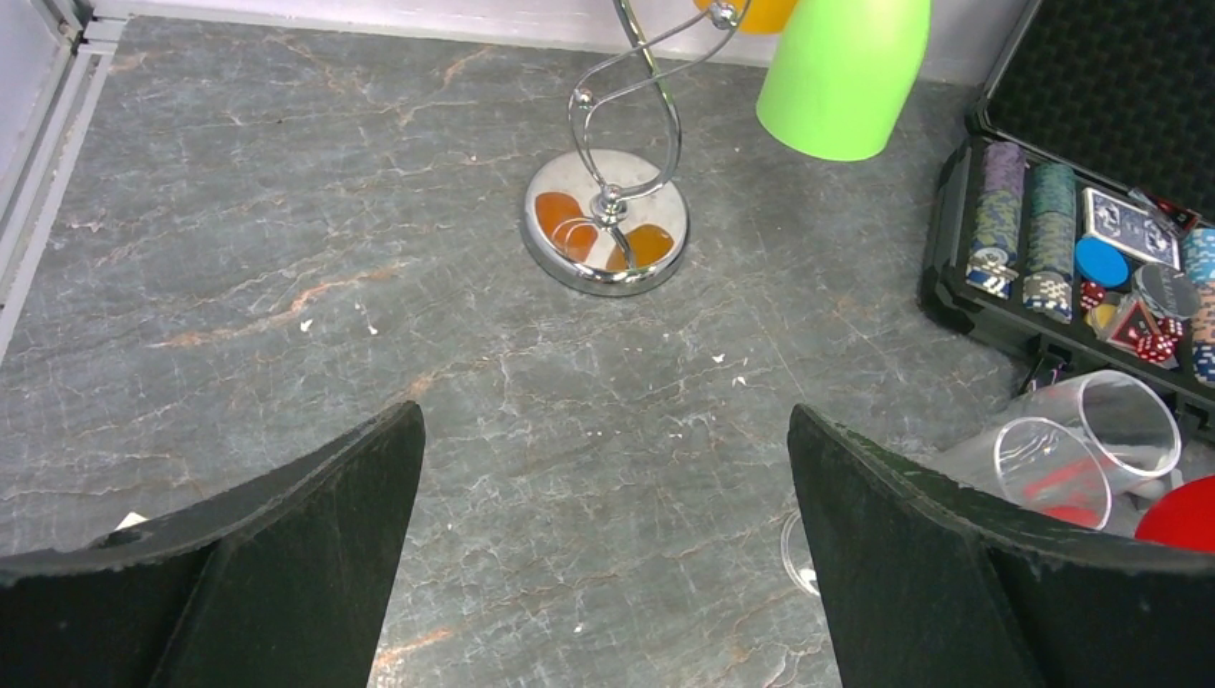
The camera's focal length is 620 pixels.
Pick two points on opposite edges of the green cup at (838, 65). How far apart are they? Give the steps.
Physical span: about 7.7 cm
Endpoints: (780, 43), (908, 92)
Apparent span = sqrt((908 - 780)^2 + (92 - 43)^2) = 137 px
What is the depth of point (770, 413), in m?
0.487
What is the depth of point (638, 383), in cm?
47.9
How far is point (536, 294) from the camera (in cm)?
49.8
